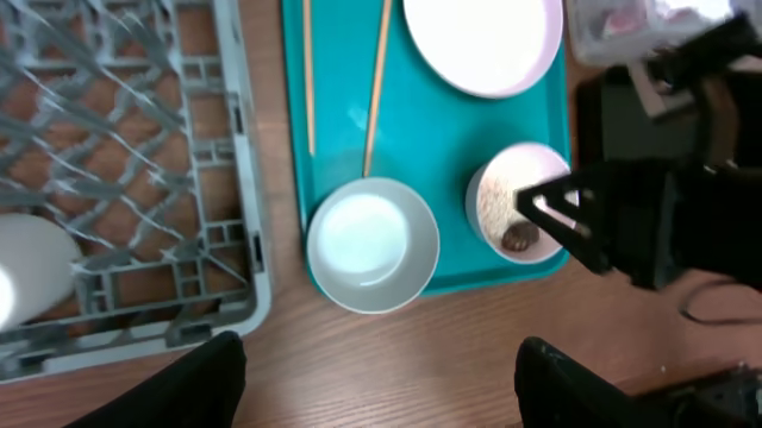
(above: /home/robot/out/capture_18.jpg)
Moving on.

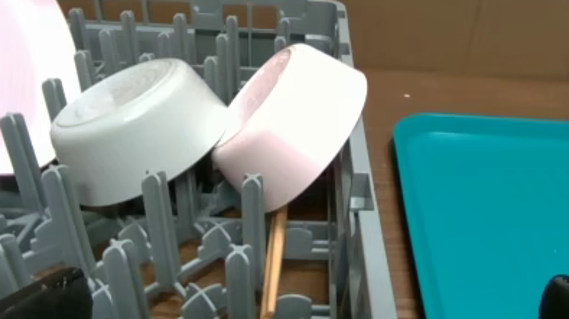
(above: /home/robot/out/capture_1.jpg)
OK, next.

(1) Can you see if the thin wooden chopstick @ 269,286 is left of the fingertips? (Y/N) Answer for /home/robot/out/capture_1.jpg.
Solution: Y.
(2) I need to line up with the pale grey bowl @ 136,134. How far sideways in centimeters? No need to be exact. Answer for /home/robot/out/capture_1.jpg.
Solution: left 10
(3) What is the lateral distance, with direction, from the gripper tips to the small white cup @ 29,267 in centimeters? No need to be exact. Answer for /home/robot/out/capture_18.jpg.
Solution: left 22
